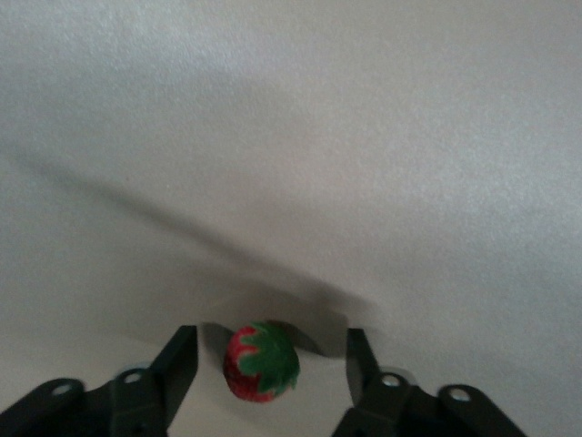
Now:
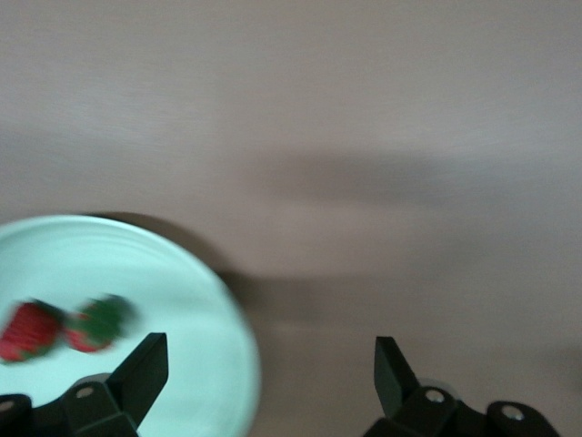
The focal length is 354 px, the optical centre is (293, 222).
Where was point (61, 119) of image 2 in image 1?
out of view
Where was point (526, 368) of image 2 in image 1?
[91, 217]
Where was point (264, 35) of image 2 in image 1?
out of view
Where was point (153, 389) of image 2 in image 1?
on the gripper
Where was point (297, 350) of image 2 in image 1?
out of view
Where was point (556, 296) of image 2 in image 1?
[159, 97]
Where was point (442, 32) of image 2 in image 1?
out of view
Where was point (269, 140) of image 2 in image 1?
out of view
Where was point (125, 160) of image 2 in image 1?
out of view
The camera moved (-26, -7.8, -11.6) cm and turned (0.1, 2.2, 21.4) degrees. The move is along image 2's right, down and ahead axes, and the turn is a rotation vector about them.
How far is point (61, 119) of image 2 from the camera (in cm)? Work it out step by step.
Same point in image 1: out of view, so can't triangulate
Depth: about 20.4 cm
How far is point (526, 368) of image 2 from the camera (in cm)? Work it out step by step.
Same point in image 1: (91, 217)
Lens distortion: small
Without the rotation = (91, 217) rotated by (-0.1, -2.2, -21.4) degrees = (85, 296)
Shift in x = 85 - 526 = -441 px
Pixels from centre = 85 - 293 = -208 px
Depth = (focal length * move right - pixels from centre * move ahead) / shift = (354 * (-26) - (-208) * (-11.6)) / (-441) = (-9204 - 2412.8) / (-441) = -11616.8 / (-441) = 26.3 cm
